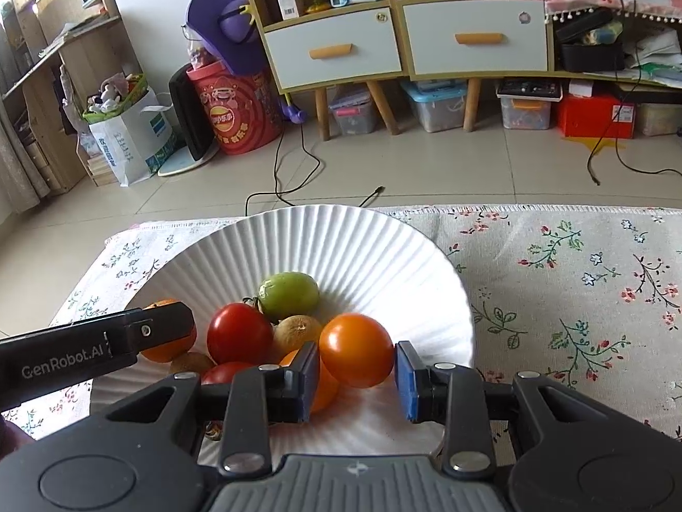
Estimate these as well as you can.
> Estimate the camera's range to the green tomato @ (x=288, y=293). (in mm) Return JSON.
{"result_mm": 206}
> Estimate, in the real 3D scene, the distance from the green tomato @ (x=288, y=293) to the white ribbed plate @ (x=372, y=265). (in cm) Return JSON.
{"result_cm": 4.9}
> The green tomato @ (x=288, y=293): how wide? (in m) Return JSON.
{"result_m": 0.033}
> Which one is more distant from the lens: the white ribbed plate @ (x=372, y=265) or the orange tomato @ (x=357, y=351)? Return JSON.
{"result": "white ribbed plate"}
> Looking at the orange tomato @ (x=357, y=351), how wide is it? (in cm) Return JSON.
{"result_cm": 2.9}
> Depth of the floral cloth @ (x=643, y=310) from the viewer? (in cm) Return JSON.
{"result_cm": 18.0}
